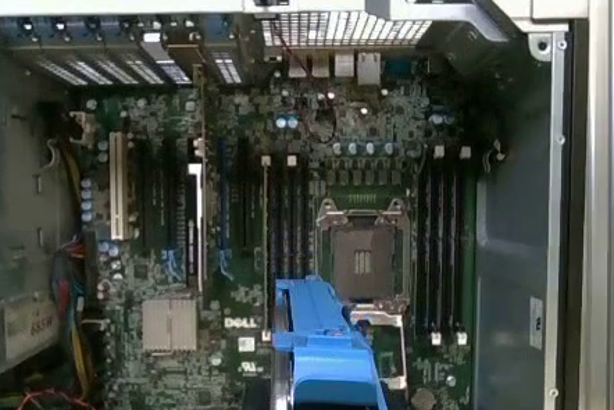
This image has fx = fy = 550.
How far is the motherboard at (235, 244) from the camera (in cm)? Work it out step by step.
Actual size ≈ 31.5 cm
Opposite edges: (86, 242), (473, 248)
Size in pixels = sqrt((473 - 86)^2 + (248 - 242)^2) = 387 px
Depth = focal length * actual size / size in pixels = 550 * 31.5 / 387 = 44.8 cm
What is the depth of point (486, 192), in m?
0.431
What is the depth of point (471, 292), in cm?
44.5
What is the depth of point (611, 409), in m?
0.471
